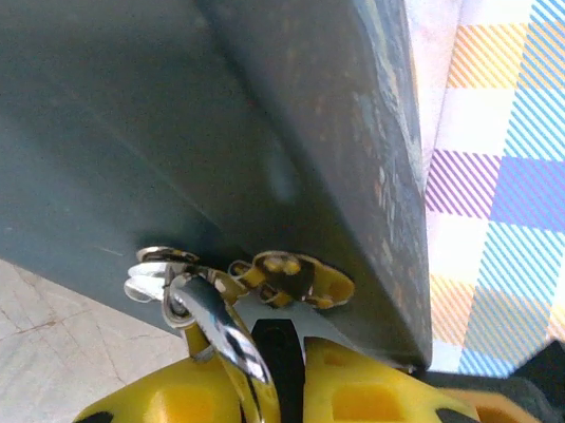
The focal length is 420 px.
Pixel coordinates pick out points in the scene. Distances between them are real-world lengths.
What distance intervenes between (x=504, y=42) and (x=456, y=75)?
2.72 inches

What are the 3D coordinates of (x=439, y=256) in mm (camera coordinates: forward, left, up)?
(594, -222, -64)

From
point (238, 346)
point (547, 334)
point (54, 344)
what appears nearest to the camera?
point (238, 346)

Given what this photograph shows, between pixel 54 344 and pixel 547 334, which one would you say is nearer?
pixel 54 344

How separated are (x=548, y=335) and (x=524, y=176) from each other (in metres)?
0.203

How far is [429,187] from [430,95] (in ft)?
0.543

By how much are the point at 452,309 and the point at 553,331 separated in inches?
4.65

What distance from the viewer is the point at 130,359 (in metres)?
0.166

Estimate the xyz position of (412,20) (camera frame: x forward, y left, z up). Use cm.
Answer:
(38.1, -11.9, 17.5)

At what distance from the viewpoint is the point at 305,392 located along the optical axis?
0.070 metres

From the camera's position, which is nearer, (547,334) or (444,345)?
(547,334)

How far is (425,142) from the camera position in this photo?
50.4 centimetres

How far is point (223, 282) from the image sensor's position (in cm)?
8.2

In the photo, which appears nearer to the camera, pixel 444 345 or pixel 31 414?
pixel 31 414

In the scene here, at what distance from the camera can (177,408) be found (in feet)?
0.229

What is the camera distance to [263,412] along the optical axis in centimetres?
6.3

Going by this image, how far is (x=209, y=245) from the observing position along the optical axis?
0.077 m

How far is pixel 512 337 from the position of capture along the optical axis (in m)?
0.547

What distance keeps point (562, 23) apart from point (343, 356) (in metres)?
0.626

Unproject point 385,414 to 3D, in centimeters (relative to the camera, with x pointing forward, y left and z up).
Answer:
(7.0, -1.7, -3.4)

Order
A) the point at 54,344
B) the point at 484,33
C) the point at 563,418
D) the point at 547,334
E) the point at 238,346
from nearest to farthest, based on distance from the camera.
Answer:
the point at 238,346, the point at 563,418, the point at 54,344, the point at 547,334, the point at 484,33

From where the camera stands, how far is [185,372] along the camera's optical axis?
0.244ft
